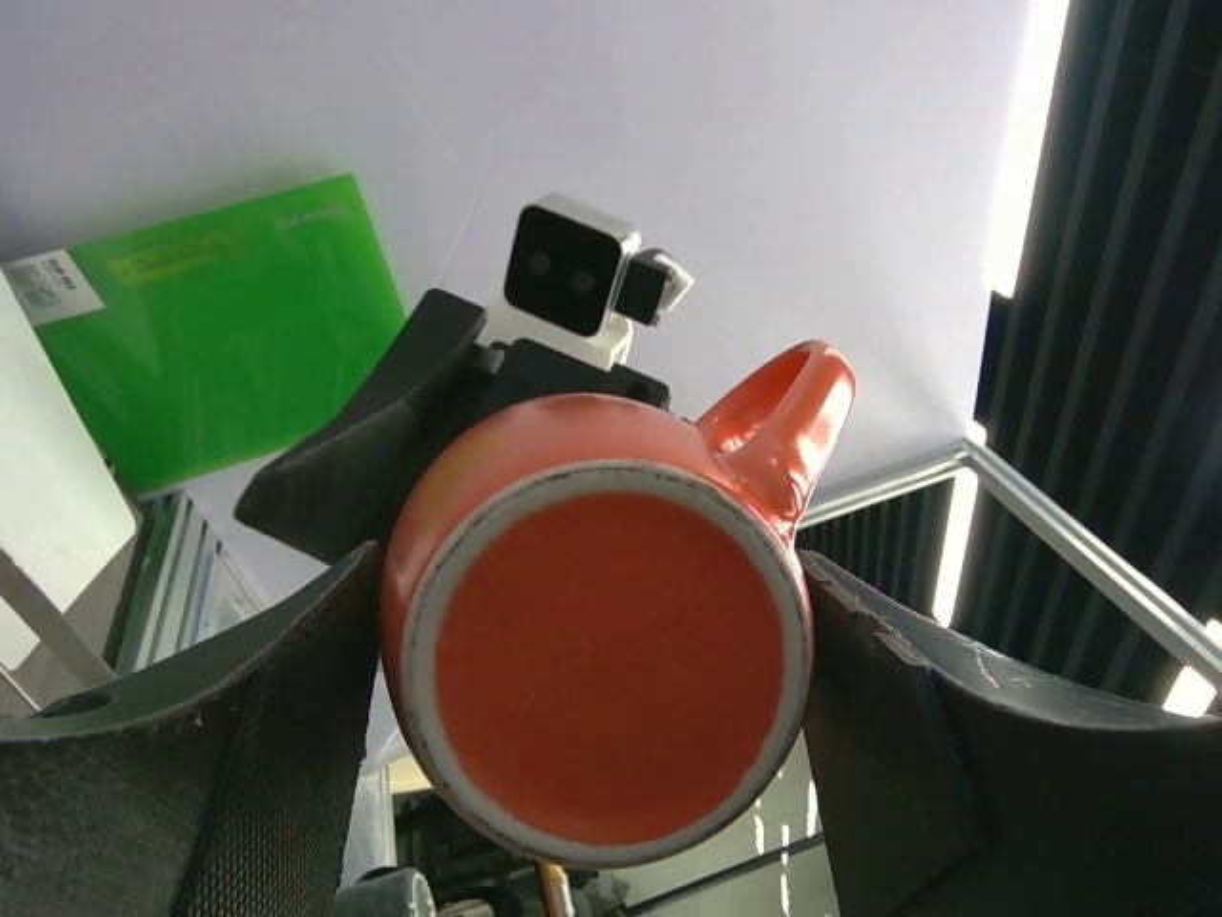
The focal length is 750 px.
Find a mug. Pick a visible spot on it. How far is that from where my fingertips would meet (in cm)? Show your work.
Where the fingertips would meet: at (596, 554), depth: about 14.9 cm
Mug: at (600, 644), depth: about 10.4 cm
Forward = object depth - fingertip depth = 10.4 - 14.9 = -4.5 cm
Right of the fingertips: about 0.2 cm
Down from the fingertips: about 0.7 cm
Straight-line distance = sqrt(forward^2 + right^2 + down^2) = sqrt((-4.5)^2 + 0.2^2 + 0.7^2) = 4.6 cm
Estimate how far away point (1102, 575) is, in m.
0.779
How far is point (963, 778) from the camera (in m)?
0.072
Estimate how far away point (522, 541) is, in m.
0.101
